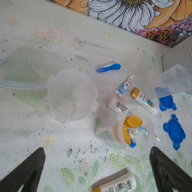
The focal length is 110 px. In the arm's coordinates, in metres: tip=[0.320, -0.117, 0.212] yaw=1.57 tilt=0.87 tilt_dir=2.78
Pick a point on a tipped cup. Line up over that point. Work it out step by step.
Tipped cup: at (171, 81)
Going straight down, the gripper lands at: (67, 140)
Offset right in the image ≈ 0.276 m
Offset up in the image ≈ 0.153 m
Image right, in the arm's axes = (cos(yaw), sin(yaw)) = (cos(1.57), sin(1.57)) = (0.001, 1.000)
Image up, in the arm's axes = (-sin(yaw), cos(yaw)) = (-1.000, 0.001)
Move = offset right × image right + offset up × image up = 0.276 × (0.001, 1.000) + 0.153 × (-1.000, 0.001) = (-0.153, 0.276) m
Target = tip + move = (0.320, -0.117) + (-0.153, 0.276) = (0.167, 0.159) m
Distance to move = √((-0.153)² + 0.276²) = 0.316 m
Lined up before the move (within 0.02 m)? 0.316 ≥ 0.02, so no
